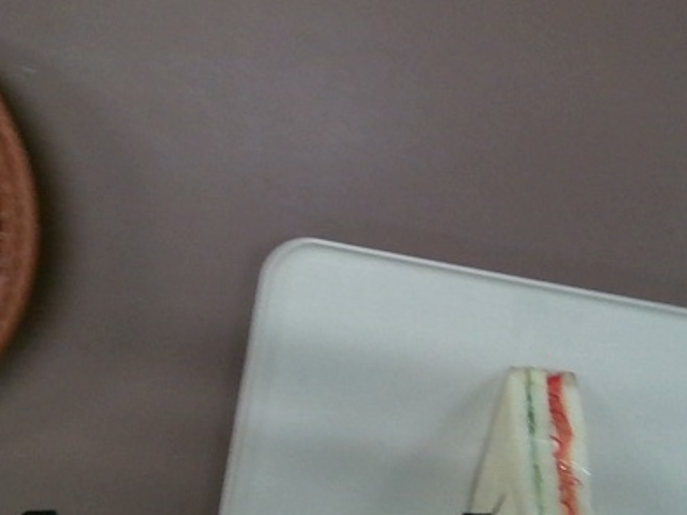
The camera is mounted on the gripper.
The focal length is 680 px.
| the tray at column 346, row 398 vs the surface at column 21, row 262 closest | surface at column 21, row 262 |
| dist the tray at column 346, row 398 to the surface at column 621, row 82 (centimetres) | 29.3 |
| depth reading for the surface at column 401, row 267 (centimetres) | 48.5 |
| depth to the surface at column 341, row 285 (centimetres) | 48.3 |
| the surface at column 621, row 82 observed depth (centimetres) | 48.4 |
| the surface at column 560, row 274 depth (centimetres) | 49.1 |
